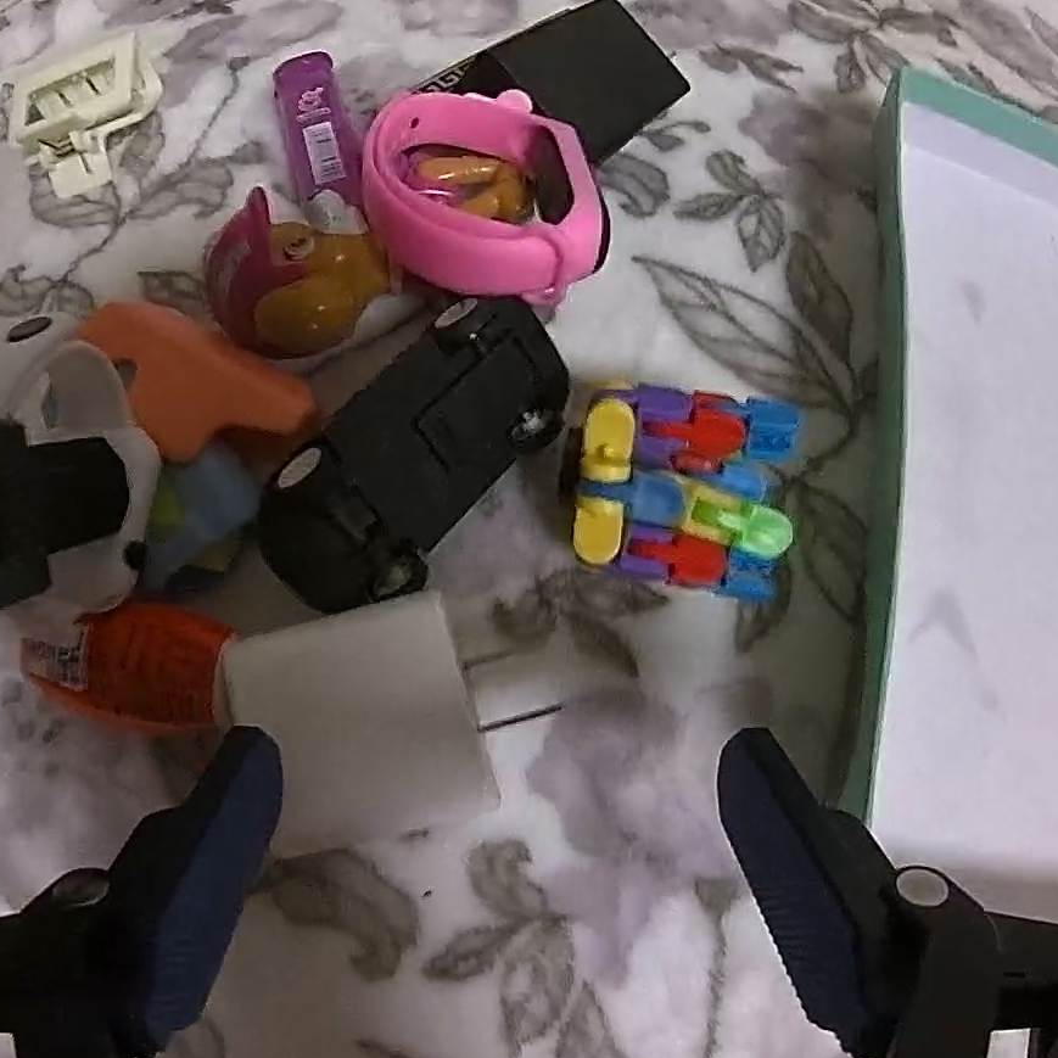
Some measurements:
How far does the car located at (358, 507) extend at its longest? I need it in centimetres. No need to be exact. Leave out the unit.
7
